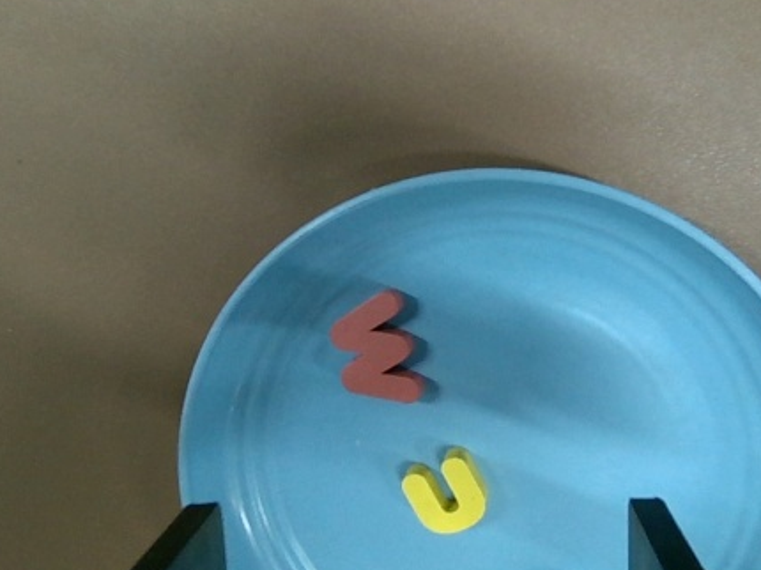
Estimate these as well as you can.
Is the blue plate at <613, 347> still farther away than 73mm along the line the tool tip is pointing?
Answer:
no
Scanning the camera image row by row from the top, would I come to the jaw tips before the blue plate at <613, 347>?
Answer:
no
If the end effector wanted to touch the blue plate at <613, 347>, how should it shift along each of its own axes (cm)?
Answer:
5.4cm right, 2.7cm up, 4.8cm forward
